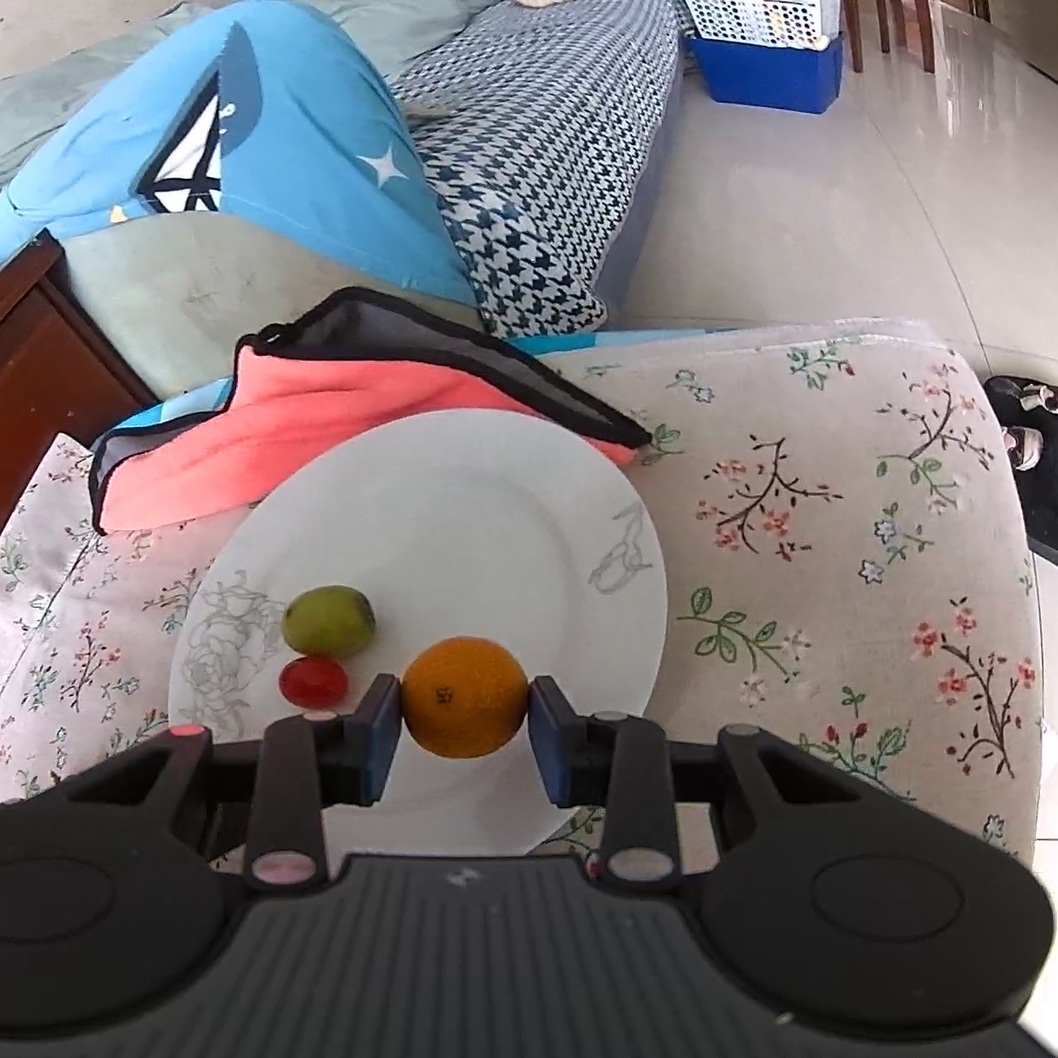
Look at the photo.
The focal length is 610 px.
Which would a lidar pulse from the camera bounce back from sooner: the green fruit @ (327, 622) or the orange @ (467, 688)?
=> The orange.
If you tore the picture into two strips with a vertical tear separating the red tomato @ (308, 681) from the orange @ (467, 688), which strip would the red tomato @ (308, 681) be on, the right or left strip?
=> Left.
